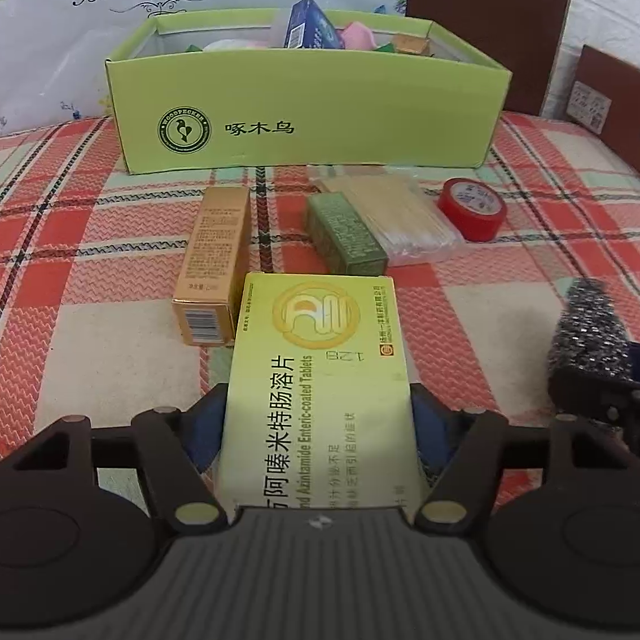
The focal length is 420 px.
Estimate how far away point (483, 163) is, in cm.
31.7
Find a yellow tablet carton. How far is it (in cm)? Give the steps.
Position in the image: (318, 413)
Endpoints: (229, 392), (409, 392)
Size in pixels = 409 - 229 = 180 px
True size ≈ 6.2 cm
Distance = focal length · true size / size in pixels = 420 · 6.2 / 180 = 14.5 cm
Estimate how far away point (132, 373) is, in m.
0.169
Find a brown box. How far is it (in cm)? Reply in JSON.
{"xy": [214, 267], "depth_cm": 17.4}
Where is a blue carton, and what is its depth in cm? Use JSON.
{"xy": [311, 28], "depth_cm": 26.0}
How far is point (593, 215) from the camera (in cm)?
29.7
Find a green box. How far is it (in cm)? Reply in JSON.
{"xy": [223, 107], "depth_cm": 24.9}
